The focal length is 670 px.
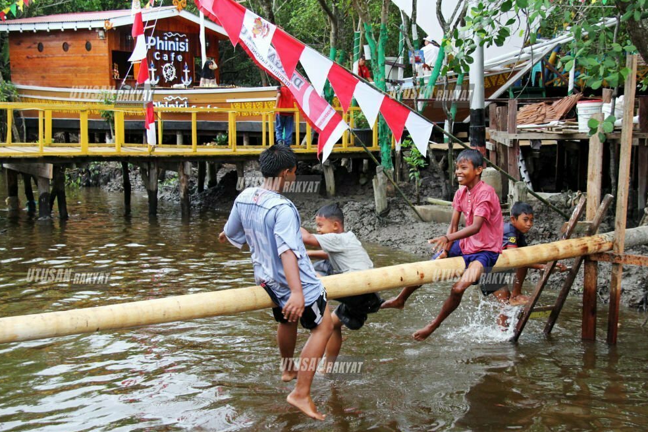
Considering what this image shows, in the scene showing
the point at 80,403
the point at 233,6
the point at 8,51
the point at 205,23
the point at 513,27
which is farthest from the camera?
the point at 8,51

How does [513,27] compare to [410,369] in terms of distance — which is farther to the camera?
[513,27]

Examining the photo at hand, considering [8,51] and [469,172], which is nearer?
[469,172]

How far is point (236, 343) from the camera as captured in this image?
21.5ft

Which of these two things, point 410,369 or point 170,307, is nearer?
point 170,307

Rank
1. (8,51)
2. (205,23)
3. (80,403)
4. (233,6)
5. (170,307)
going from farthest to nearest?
(8,51)
(205,23)
(233,6)
(80,403)
(170,307)

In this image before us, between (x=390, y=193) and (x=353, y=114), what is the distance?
2.79 meters

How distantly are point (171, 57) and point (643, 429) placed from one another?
18.4 metres

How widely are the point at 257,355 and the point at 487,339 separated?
91.3 inches

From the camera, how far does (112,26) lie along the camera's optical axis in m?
19.1

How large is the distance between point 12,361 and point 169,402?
1.88m

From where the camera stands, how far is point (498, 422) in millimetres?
4826

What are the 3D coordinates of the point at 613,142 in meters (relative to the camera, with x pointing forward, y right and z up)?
(9.96, 4.32, 1.10)

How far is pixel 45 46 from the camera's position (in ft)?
68.5

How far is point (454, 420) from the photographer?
4841 mm

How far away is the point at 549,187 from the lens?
1569 centimetres

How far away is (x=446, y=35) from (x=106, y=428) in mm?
10286

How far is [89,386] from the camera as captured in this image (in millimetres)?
5473

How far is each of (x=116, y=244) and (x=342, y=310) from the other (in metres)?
7.49

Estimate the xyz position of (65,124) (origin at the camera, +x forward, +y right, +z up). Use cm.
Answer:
(2032, -789, 278)

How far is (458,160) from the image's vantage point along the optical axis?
5.46 metres

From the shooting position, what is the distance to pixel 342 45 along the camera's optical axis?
18807mm

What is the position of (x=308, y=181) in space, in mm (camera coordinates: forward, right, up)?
(16951, -394, 879)
